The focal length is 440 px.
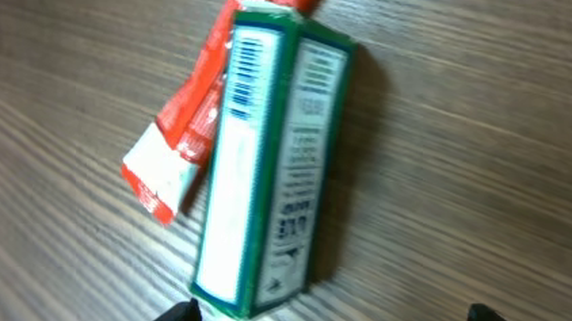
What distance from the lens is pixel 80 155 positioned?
226 mm

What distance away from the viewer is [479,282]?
13.0 centimetres

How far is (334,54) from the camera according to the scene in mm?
136

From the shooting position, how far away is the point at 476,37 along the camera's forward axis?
12.8cm

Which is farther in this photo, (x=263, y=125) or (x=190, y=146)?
(x=190, y=146)

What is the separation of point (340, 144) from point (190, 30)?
8.3cm

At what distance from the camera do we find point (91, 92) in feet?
0.724

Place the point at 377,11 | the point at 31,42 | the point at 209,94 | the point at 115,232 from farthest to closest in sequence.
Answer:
the point at 31,42
the point at 115,232
the point at 209,94
the point at 377,11

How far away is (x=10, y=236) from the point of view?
0.261 meters

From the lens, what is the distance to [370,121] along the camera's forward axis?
147mm

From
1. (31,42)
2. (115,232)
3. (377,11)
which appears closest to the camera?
(377,11)

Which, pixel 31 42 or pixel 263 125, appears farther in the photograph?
pixel 31 42

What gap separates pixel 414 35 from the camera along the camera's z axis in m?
0.138

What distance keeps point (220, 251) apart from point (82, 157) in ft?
0.396

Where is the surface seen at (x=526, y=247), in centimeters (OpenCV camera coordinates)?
(7.1, 2.6, 12.3)

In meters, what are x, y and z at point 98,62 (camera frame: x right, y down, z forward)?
(-0.088, -0.046, 0.218)

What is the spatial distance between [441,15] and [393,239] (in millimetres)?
74

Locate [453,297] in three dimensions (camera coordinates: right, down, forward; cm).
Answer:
(5.3, 4.4, 13.4)

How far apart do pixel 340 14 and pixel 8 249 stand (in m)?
0.230

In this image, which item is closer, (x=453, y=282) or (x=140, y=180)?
(x=453, y=282)

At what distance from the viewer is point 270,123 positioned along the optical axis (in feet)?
0.412

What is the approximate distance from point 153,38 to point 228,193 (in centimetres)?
9.7

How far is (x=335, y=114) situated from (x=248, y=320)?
7.2 centimetres
